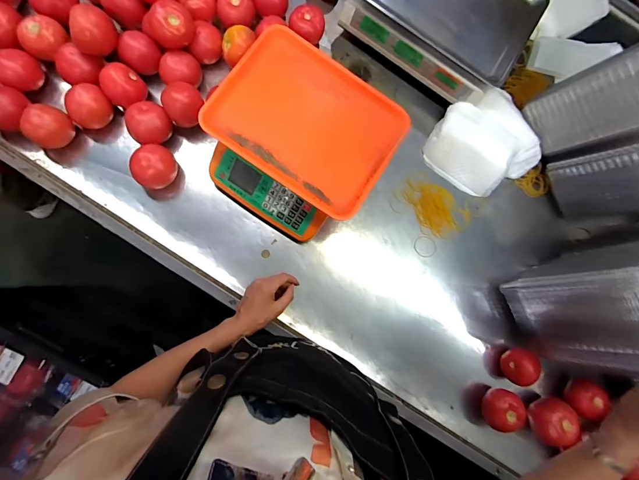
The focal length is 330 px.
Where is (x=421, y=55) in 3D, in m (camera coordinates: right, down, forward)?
(0.205, -0.370, 0.664)

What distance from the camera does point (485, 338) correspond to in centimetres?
73.0

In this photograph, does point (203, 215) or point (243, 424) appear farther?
point (203, 215)

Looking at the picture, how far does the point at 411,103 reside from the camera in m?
0.744

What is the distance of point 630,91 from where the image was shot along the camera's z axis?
52.0 cm

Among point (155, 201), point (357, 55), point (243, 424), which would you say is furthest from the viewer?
point (357, 55)

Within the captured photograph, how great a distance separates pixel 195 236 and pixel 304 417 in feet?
1.471

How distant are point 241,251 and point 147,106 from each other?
1.004 ft

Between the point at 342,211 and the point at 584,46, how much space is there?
2.358ft

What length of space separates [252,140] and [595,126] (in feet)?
2.007

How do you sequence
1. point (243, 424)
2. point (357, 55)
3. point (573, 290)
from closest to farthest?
point (243, 424), point (573, 290), point (357, 55)

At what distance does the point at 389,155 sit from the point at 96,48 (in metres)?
0.537

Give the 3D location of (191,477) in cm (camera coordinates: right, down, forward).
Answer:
(-8.1, 14.9, 20.8)

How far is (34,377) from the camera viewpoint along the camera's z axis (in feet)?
2.262

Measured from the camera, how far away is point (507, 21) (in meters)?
0.672

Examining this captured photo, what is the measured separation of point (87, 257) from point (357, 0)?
1.522 metres

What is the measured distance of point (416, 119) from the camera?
2.461 feet

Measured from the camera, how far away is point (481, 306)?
719 mm

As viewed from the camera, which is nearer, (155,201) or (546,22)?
(155,201)

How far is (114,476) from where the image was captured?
0.191 metres

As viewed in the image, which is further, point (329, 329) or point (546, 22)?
point (546, 22)

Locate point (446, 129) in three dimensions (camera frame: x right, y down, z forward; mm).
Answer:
(260, -228, 679)

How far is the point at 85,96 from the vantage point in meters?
0.585
